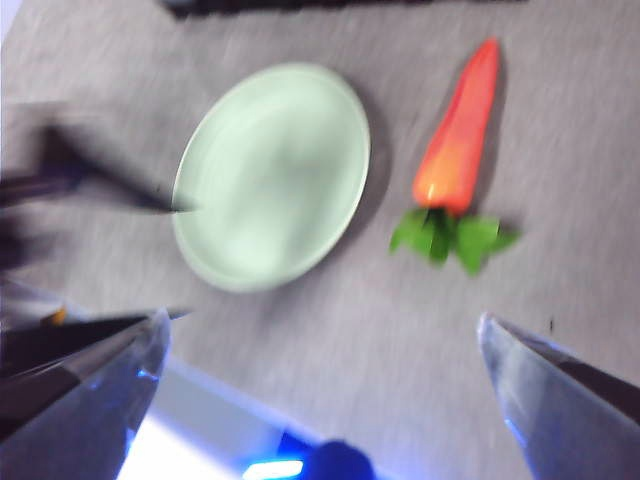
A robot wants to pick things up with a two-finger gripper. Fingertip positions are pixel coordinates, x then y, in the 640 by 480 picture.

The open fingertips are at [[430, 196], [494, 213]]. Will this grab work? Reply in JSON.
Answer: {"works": false, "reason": "finger_hits_object"}

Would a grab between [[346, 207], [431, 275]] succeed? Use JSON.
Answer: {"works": false, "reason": "off_balance"}

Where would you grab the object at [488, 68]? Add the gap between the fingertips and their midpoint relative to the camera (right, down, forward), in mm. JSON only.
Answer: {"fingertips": [[425, 141], [503, 155]], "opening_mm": 59, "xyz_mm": [100, -67, 336]}

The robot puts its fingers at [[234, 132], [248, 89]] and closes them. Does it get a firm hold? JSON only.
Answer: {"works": false, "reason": "off_balance"}

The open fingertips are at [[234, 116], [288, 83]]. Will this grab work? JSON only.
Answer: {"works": false, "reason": "too_narrow"}

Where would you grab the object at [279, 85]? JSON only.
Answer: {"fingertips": [[332, 125], [362, 93]]}

